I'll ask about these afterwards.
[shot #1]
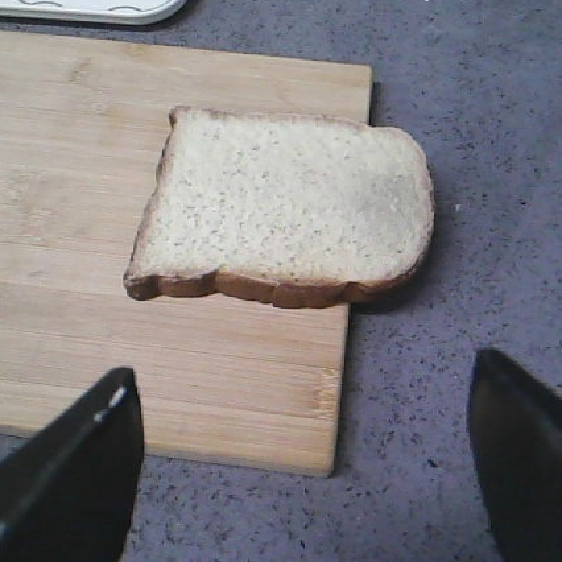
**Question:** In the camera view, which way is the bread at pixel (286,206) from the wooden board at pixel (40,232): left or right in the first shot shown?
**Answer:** Right

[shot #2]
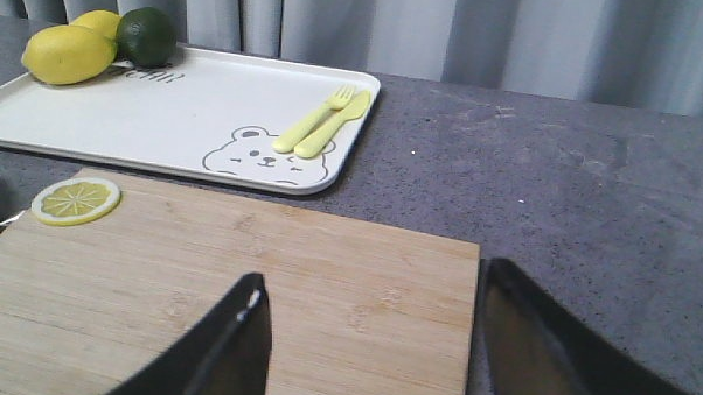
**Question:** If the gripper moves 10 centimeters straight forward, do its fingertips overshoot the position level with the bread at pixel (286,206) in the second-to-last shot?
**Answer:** No

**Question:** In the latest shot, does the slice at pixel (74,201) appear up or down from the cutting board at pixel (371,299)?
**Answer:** Up

